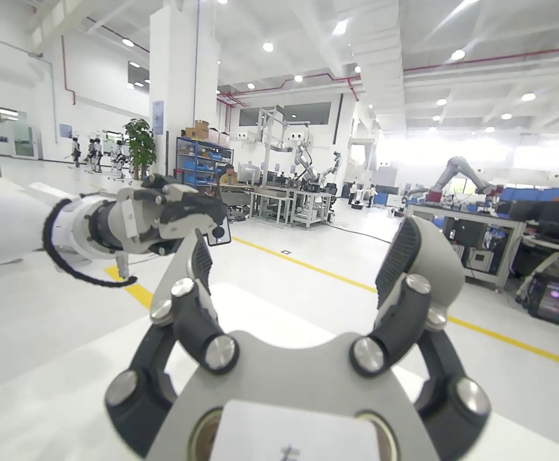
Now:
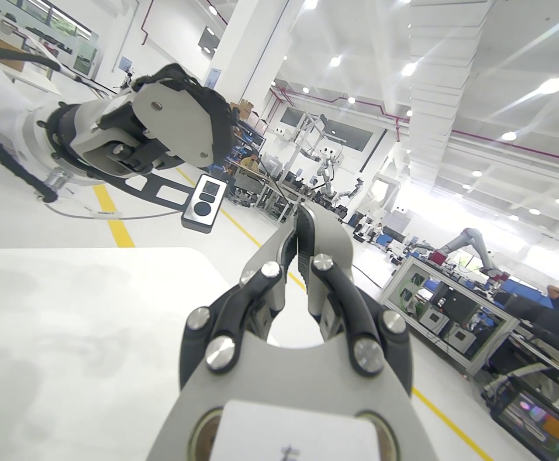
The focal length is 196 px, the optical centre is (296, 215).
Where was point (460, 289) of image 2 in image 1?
[464, 216]
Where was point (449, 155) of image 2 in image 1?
[410, 94]
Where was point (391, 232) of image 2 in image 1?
[384, 189]
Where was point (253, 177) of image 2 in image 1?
[236, 191]
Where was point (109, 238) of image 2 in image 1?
[133, 302]
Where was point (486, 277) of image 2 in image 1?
[484, 196]
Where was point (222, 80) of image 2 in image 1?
[168, 111]
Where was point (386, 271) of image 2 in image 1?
[393, 226]
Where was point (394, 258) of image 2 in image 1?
[395, 212]
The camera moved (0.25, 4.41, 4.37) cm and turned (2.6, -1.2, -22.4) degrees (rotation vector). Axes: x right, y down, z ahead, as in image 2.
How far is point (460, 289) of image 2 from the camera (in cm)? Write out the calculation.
Same point in image 1: (464, 216)
Lens distortion: small
With the camera's turn undone = (464, 216) rotated by (-2.6, 1.2, 22.4) degrees = (457, 291)
Shift in x = 457 - 460 = -3 px, too small to triangulate
Depth: about 256.0 cm
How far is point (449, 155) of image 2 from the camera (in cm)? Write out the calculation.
Same point in image 1: (410, 94)
Lens distortion: small
With the camera's turn undone = (410, 94) rotated by (-2.6, 1.2, 22.4) degrees = (449, 156)
Shift in y = 156 - 155 = 1 px, too small to triangulate
Depth: about 596.4 cm
